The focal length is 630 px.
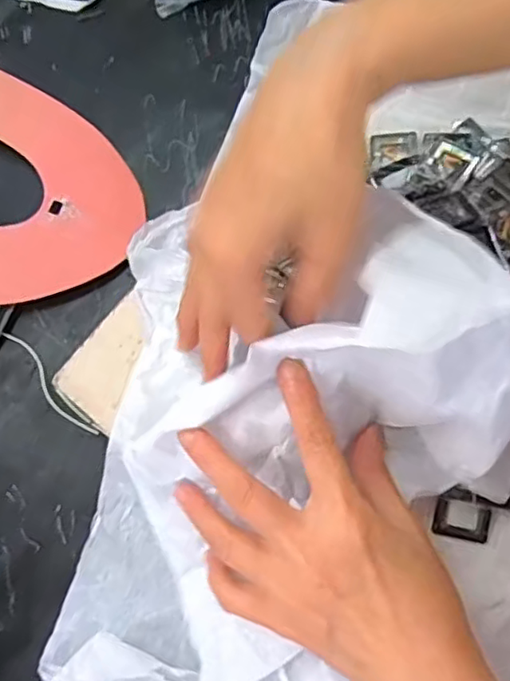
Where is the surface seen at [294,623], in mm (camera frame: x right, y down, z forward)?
(18, 133, 298)

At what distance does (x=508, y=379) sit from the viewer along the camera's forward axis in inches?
10.59

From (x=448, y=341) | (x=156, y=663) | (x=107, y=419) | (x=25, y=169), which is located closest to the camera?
(x=448, y=341)

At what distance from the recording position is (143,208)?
1.409ft

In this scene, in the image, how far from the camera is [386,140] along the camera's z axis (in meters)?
0.402

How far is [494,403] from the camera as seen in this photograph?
276 millimetres

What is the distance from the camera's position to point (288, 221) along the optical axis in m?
0.255

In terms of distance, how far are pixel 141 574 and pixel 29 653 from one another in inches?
3.21

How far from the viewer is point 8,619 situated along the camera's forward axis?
368 mm

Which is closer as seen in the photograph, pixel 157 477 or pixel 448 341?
pixel 448 341

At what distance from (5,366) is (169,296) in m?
0.130

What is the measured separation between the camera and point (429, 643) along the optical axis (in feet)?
0.892

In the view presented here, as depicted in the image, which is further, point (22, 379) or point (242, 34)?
point (242, 34)

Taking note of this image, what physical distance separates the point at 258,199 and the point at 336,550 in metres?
0.159

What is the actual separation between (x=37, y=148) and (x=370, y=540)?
0.338 metres

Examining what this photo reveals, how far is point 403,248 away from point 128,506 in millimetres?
217

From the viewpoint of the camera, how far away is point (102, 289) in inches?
16.36

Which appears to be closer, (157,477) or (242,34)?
(157,477)

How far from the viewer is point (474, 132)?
15.50 inches

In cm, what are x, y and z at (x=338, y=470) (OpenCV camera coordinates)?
(3.9, 6.1, 30.0)

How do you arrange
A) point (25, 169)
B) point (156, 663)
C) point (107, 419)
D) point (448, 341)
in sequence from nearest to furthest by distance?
point (448, 341) → point (156, 663) → point (107, 419) → point (25, 169)

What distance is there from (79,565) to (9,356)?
143 millimetres

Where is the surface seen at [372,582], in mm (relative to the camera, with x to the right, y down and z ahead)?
(52, 107, 282)
